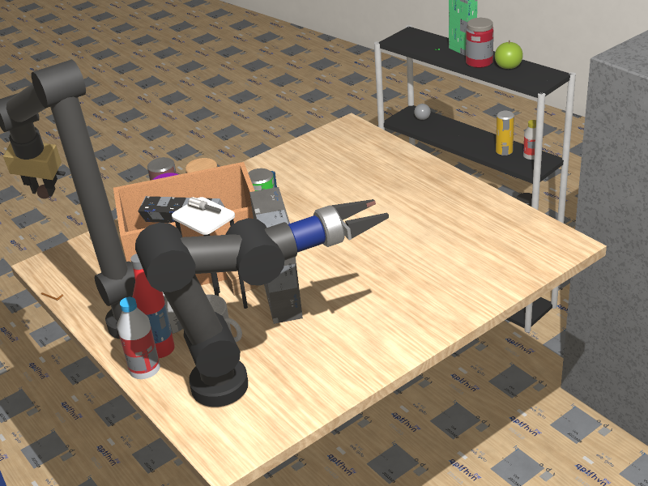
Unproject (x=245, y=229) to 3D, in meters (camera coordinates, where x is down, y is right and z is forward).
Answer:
(-0.023, -0.139, 1.690)

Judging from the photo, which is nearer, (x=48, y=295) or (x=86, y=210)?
(x=86, y=210)

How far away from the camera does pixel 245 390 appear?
1.84 metres

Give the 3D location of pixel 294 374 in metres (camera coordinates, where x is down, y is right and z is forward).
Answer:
(0.256, -0.057, 1.871)

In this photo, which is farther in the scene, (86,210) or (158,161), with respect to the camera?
(158,161)

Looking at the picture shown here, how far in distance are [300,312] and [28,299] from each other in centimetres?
189.6

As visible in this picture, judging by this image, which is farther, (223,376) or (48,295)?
(48,295)

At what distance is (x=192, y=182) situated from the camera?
2195 millimetres

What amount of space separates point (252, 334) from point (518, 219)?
2.279 feet

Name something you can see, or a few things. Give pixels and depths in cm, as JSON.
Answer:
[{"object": "bottle", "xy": [153, 309], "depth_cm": 187.1}]

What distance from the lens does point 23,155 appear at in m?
2.09

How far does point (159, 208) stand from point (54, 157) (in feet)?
0.86

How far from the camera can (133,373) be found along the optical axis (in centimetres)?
189.2

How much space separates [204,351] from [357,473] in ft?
3.89

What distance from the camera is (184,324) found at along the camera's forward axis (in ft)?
5.64

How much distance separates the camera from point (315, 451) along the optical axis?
9.382 feet

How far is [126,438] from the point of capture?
2.96 meters

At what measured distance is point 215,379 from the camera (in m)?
1.80
